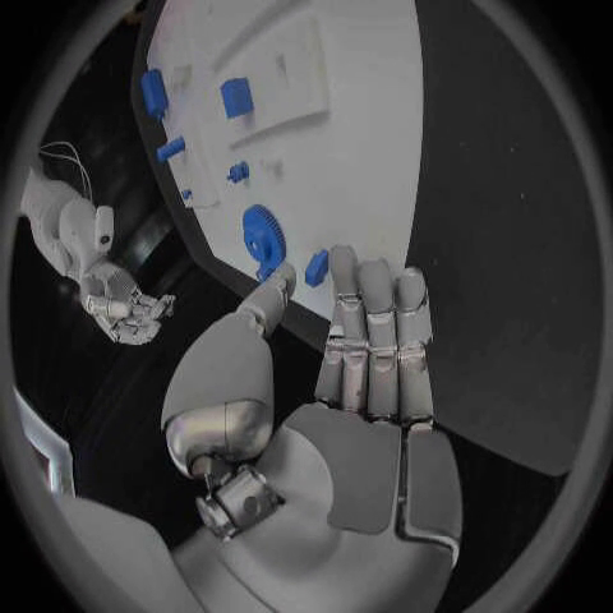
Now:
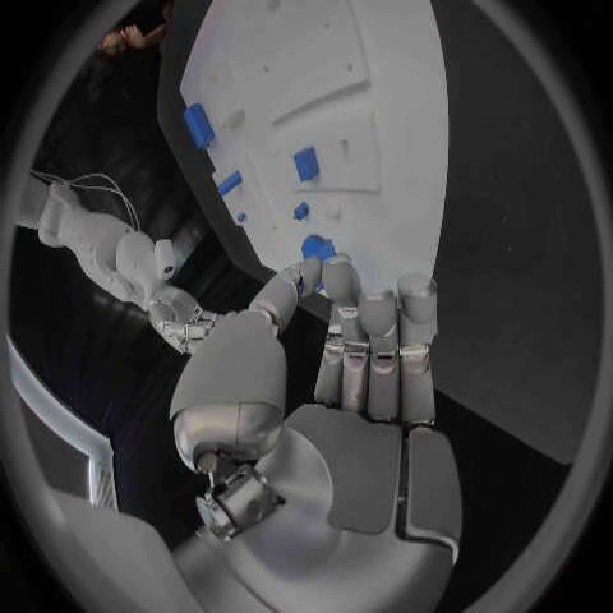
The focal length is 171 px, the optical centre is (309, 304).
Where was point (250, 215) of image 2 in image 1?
[195, 189]
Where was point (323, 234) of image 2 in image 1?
[264, 199]
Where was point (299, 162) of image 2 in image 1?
[227, 95]
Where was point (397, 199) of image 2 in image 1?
[351, 123]
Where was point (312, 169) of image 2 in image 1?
[243, 104]
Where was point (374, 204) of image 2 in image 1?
[321, 138]
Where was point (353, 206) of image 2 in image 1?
[294, 148]
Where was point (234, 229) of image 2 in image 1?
[185, 212]
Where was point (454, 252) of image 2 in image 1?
[438, 200]
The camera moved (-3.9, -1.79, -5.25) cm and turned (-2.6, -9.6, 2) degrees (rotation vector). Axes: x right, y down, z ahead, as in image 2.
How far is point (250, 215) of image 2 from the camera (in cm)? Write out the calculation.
Same point in image 1: (195, 189)
Lens distortion: too large to triangulate
Depth ≈ 27.9 cm
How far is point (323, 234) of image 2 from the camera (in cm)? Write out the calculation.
Same point in image 1: (264, 199)
Lens distortion: too large to triangulate
Depth ≈ 20.7 cm
